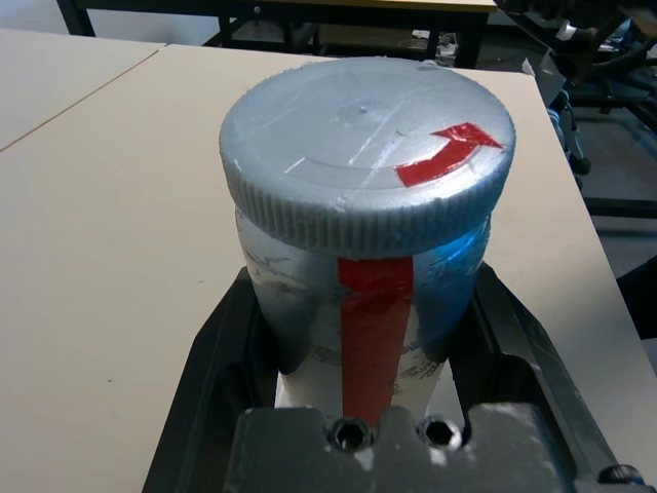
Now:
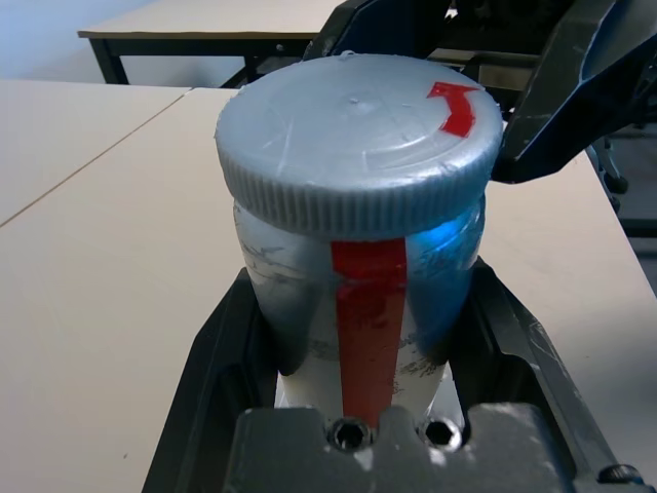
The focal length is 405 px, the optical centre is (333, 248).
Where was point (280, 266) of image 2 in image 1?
moved
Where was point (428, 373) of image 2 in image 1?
on the gripper
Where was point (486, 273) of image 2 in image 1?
on the gripper
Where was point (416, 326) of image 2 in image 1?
on the gripper
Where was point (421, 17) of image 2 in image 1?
out of view
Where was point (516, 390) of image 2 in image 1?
on the gripper
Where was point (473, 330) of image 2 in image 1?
on the gripper
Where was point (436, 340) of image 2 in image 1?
on the gripper
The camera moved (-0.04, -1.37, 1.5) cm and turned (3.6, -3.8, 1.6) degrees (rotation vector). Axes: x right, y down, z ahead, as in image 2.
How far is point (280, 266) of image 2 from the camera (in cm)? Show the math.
Same point in image 1: it moved, so can't triangulate
Depth by eye ≈ 7.3 cm
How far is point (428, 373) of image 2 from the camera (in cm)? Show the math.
Same point in image 1: it moves with the camera, so can't triangulate
Depth by eye ≈ 9.6 cm
